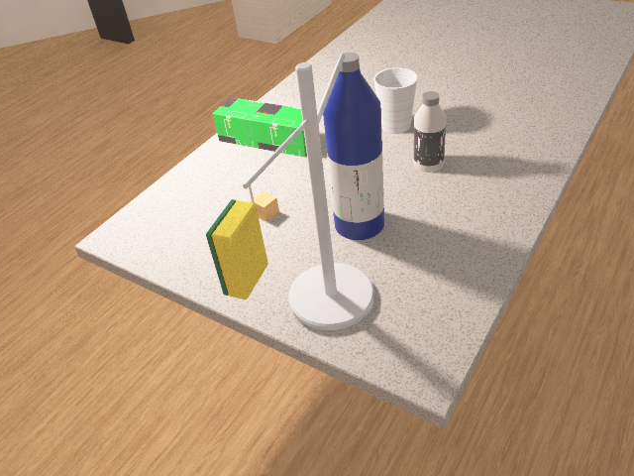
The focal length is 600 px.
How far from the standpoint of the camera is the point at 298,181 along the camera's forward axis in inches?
45.70

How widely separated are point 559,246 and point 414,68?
106.2 centimetres

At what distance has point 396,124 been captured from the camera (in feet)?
4.049

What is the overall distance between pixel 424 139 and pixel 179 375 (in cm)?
121.1

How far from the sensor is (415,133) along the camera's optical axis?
1.106 m

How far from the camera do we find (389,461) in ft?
5.362

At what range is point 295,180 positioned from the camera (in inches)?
45.83

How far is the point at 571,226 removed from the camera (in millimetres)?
2248

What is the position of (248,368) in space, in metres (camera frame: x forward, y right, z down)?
(1.910, -0.221, 0.417)

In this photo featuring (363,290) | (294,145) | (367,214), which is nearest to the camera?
(363,290)

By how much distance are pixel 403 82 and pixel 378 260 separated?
1.480 feet

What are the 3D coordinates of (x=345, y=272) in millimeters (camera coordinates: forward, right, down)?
(947, 45, 54)

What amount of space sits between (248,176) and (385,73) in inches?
13.97

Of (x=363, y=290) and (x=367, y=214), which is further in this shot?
(x=367, y=214)

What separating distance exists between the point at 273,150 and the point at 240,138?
0.265ft

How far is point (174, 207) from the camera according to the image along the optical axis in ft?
3.736

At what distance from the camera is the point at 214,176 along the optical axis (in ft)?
3.949

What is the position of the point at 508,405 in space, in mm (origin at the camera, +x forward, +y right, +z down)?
(1726, 552, 481)

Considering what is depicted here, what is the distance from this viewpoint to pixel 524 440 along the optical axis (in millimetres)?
1641

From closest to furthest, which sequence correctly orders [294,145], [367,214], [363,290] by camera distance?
[363,290], [367,214], [294,145]

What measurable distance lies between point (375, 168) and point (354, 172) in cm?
3.7

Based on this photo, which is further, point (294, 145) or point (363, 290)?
point (294, 145)

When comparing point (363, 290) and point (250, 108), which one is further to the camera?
point (250, 108)
